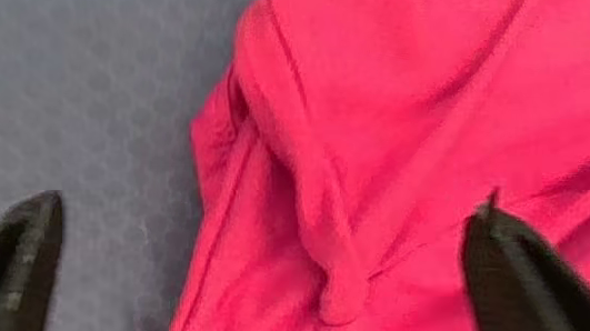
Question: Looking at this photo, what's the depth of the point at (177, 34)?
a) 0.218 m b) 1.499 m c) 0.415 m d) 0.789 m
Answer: a) 0.218 m

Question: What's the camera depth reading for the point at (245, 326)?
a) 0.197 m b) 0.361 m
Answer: a) 0.197 m

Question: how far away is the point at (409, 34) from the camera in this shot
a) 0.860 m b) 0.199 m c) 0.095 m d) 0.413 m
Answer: b) 0.199 m

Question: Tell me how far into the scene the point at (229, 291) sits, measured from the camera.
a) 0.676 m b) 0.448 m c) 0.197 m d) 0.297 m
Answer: c) 0.197 m

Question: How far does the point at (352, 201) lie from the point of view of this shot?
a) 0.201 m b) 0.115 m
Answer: a) 0.201 m

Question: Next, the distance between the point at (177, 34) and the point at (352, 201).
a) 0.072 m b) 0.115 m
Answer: a) 0.072 m

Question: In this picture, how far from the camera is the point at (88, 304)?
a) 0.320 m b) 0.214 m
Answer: b) 0.214 m

